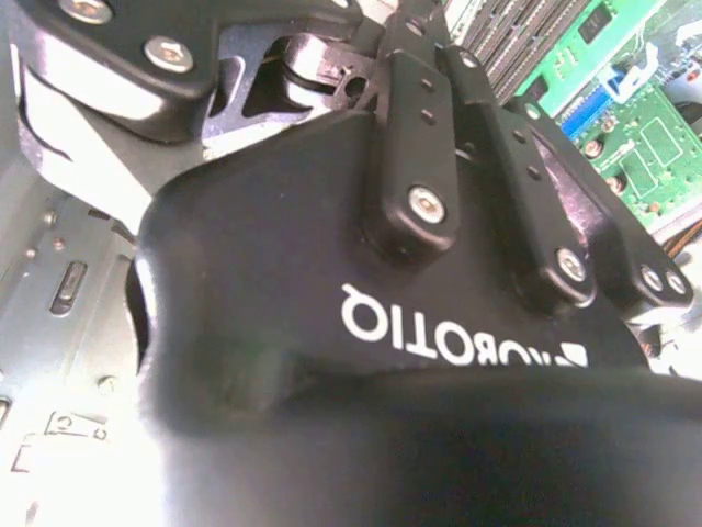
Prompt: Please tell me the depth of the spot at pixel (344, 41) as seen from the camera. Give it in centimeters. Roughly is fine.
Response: Somewhere near 11 centimeters.

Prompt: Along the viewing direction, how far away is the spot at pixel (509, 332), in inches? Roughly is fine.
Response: It's roughly 3 inches from the lens.

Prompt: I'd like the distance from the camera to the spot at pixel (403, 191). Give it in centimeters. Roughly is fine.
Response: About 7 centimeters.

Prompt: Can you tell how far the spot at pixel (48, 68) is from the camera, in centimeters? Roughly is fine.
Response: About 7 centimeters from the camera.

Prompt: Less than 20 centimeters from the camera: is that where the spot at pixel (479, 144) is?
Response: Yes.

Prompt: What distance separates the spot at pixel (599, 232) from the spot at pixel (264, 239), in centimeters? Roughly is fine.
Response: About 8 centimeters apart.

